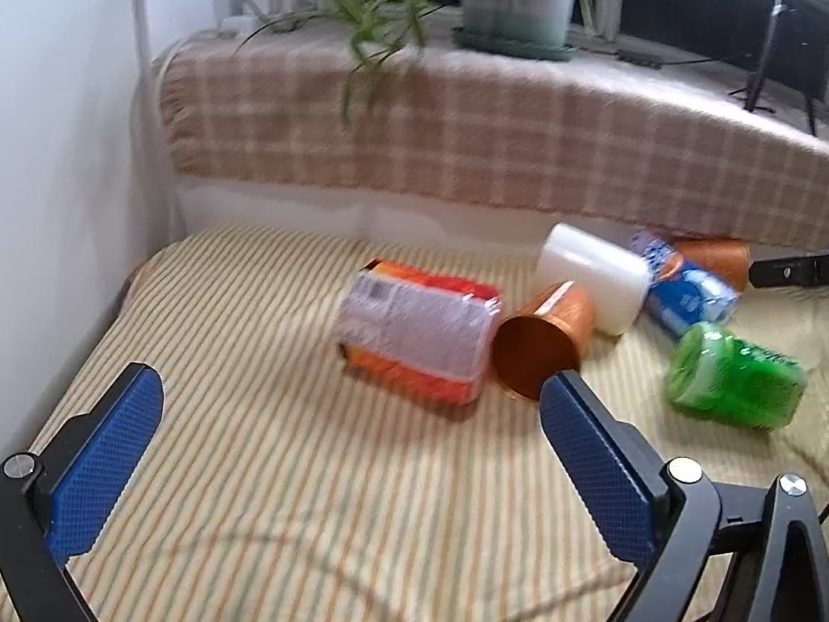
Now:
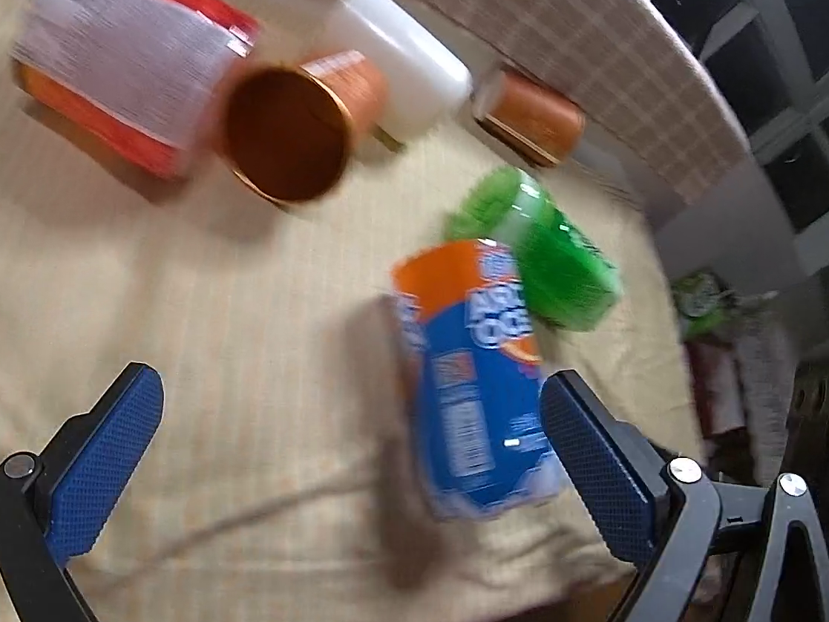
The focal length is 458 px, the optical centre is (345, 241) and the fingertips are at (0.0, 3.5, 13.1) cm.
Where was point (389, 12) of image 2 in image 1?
[579, 241]
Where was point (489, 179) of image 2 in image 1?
[683, 340]
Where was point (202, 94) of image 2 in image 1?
[481, 346]
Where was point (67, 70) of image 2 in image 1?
[386, 347]
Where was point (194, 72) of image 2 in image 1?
[472, 334]
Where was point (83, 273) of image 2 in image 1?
[414, 473]
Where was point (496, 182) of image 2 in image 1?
[687, 340]
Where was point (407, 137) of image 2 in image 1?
[620, 329]
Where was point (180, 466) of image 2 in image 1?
[495, 581]
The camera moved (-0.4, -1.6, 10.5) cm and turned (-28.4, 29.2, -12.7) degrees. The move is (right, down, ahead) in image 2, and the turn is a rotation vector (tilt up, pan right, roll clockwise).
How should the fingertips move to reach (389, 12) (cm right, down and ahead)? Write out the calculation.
Match in image 1: (579, 241)
Lens distortion: too large to triangulate
Depth ≈ 26.0 cm
Right of the camera ≈ 2.7 cm
Down from the camera ≈ -14.3 cm
Offset = (right, down, depth) - fingertips = (2.7, -14.3, 26.0) - (0.0, 3.5, 13.1) = (2.7, -17.8, 12.9) cm
Would closing now pinch that exact spot? no
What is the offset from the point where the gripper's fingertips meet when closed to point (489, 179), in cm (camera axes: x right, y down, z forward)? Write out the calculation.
Match in image 1: (683, 340)
Lens distortion: too large to triangulate
Depth ≈ 27.9 cm
Right of the camera ≈ 9.1 cm
Down from the camera ≈ -3.9 cm
Offset = (right, down, depth) - fingertips = (9.1, -3.9, 27.9) - (0.0, 3.5, 13.1) = (9.1, -7.4, 14.8) cm
Would closing now pinch that exact spot? no
